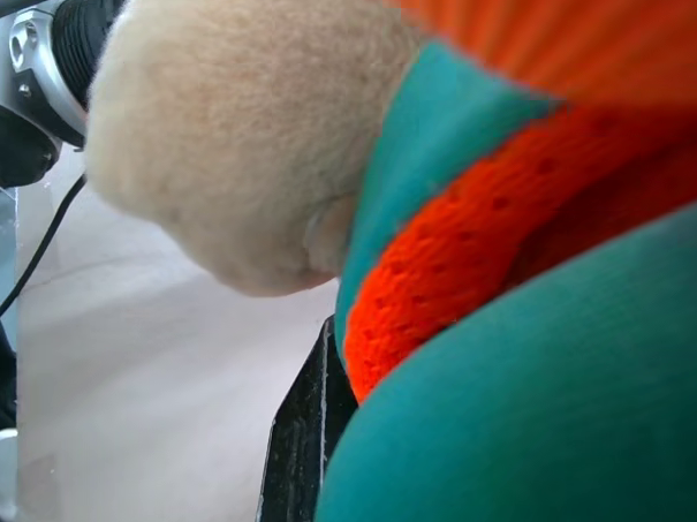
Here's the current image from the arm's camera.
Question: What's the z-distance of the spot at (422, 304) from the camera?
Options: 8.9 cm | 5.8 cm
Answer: 5.8 cm

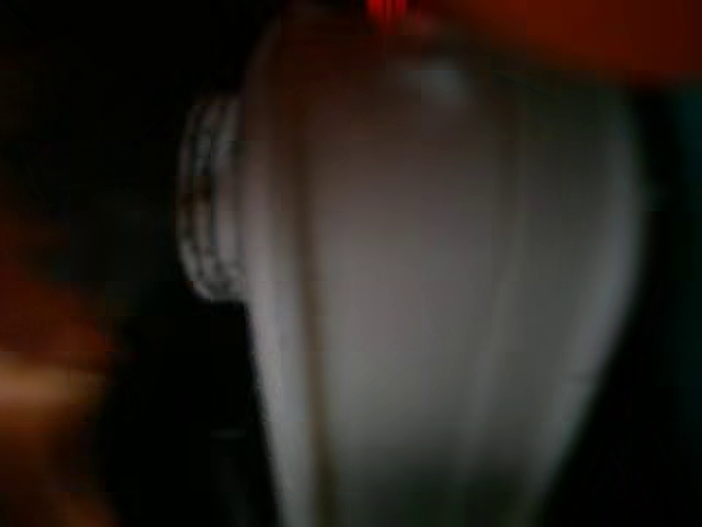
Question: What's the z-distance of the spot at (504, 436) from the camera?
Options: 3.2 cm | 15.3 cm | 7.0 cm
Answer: 7.0 cm

